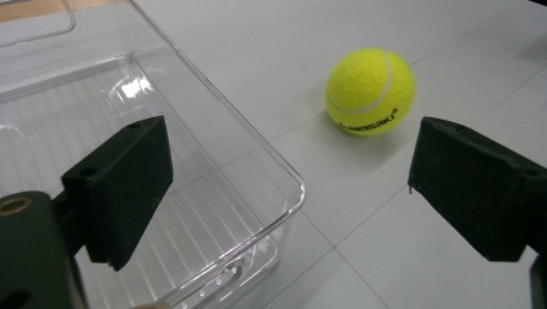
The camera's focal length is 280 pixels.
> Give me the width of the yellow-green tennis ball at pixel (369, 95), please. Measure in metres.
about 0.061 m
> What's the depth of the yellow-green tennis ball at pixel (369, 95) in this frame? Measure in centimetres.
about 19.2 cm
